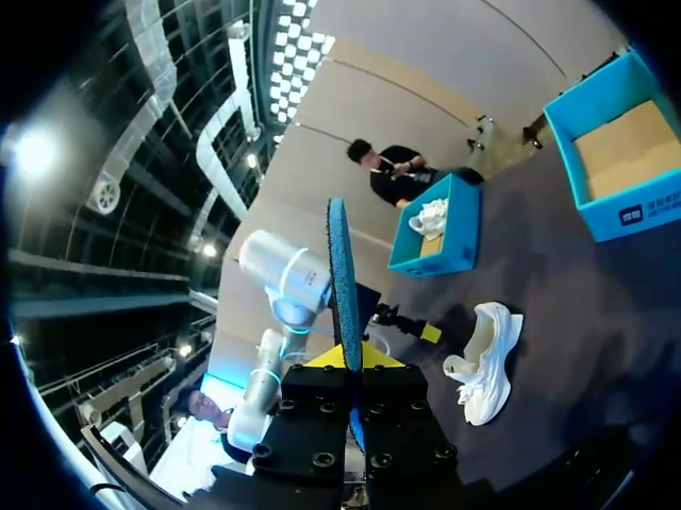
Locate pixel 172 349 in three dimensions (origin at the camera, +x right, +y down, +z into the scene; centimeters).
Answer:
(-507.1, 244.0, 431.8)

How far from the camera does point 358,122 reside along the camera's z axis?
1.897 meters

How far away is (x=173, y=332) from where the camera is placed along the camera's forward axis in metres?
4.527

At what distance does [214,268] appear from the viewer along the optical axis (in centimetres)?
556.3

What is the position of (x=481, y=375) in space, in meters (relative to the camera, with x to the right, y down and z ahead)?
(0.252, 0.229, 0.355)

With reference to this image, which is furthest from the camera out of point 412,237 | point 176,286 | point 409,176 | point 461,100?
point 176,286

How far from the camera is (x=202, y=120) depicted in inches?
118.05

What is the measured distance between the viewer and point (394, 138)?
6.497ft

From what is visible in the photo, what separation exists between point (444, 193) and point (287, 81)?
16.457ft

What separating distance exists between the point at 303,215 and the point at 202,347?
5793mm

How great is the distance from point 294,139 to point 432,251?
1742 mm

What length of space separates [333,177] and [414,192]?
771 millimetres

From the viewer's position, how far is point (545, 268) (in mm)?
378

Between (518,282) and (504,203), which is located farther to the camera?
(504,203)

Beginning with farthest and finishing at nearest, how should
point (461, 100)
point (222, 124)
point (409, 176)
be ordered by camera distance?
point (222, 124)
point (461, 100)
point (409, 176)

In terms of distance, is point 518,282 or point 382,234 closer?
point 518,282

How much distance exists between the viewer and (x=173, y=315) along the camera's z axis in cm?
449.1

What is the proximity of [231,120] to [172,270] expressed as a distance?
12.919 ft

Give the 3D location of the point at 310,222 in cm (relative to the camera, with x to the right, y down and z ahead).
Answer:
(-41.7, -35.6, 201.3)

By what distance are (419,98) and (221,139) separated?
172.56 inches

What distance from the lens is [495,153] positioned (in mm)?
1667

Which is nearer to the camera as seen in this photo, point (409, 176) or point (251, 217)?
point (409, 176)

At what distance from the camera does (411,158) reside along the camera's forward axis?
1690 mm
